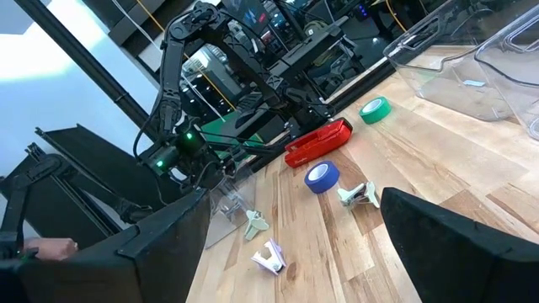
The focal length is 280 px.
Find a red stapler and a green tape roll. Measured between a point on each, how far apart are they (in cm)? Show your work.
Red stapler: at (324, 139), depth ≈ 58.5 cm
Green tape roll: at (375, 110), depth ≈ 54.9 cm
Offset across the image ≈ 11.0 cm
Depth offset = 58.5 - 54.9 = 3.6 cm
Straight-line distance = sqrt(offset across the image^2 + depth offset^2) = sqrt(11.0^2 + 3.6^2) = 11.6 cm
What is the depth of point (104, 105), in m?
3.115
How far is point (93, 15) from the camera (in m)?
3.259
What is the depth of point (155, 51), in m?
3.464
